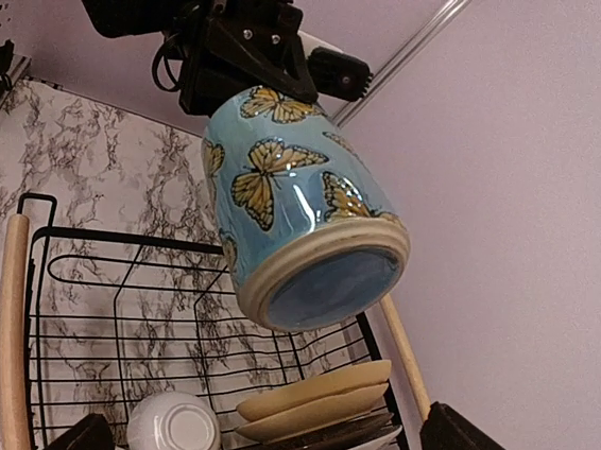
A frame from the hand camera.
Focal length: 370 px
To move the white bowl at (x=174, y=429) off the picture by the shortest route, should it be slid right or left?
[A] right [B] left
B
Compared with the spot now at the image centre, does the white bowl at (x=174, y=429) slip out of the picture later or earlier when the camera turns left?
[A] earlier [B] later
B
